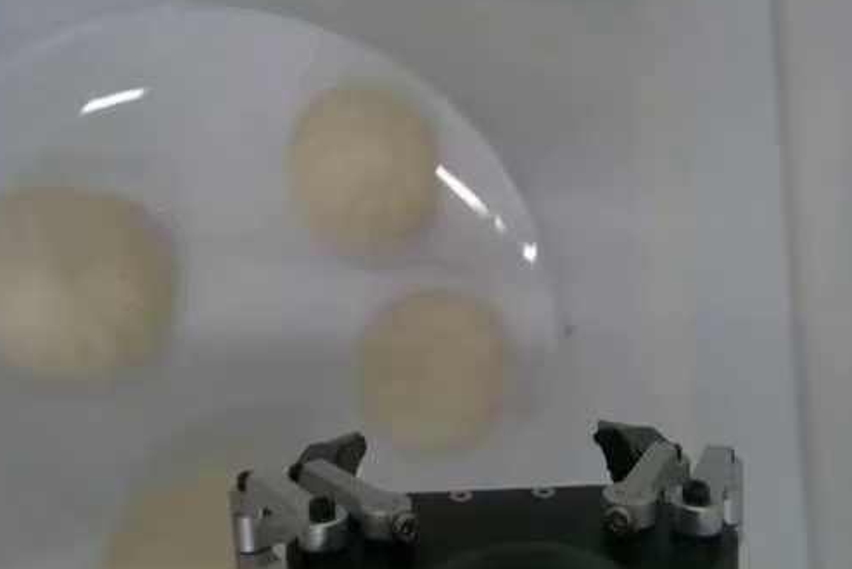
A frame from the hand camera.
1. Where along the depth axis is the buns, counting from the camera, in mm? Just the number.
322
2. Tell me how wide one of the buns is. I need it in mm. Just the number.
87
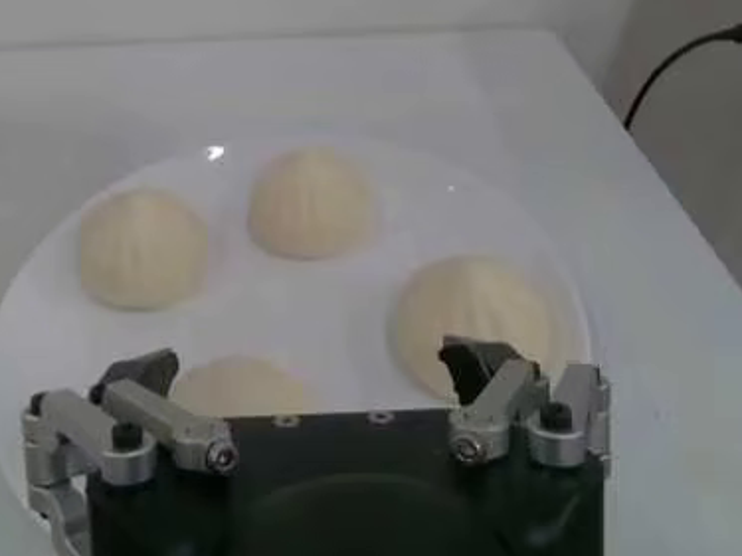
3. Where along the depth axis is the baozi, counting from the camera, in mm? Just the number.
423
4. Tell me how wide the baozi is. I need it in mm. Just the number.
85
